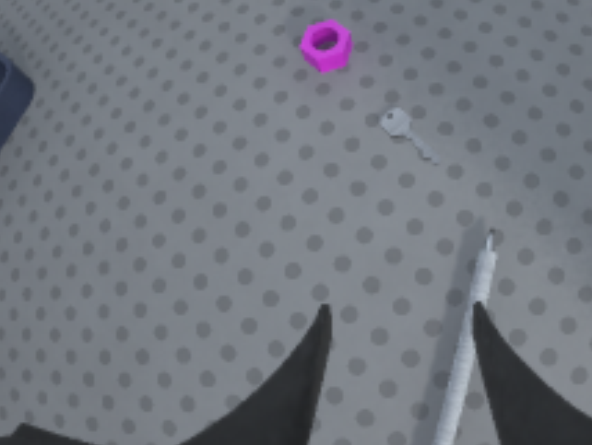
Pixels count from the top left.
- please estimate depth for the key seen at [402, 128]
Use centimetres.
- Its depth is about 31.0 centimetres.
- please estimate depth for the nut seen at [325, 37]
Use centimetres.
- Its depth is about 34.3 centimetres.
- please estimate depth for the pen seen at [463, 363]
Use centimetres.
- Its depth is about 25.4 centimetres.
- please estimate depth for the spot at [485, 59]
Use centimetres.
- Its depth is about 31.3 centimetres.
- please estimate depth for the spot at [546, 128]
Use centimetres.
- Its depth is about 28.7 centimetres.
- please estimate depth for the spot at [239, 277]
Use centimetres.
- Its depth is about 31.3 centimetres.
